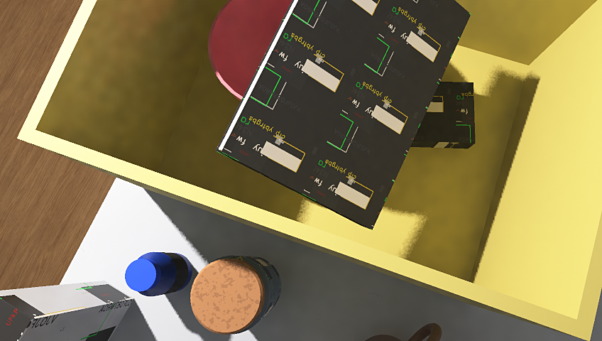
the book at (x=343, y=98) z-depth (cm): 36.1
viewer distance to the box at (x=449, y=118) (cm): 49.5
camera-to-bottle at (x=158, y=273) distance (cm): 42.2
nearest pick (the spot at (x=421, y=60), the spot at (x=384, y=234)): spot at (x=421, y=60)
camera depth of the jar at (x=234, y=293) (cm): 36.7
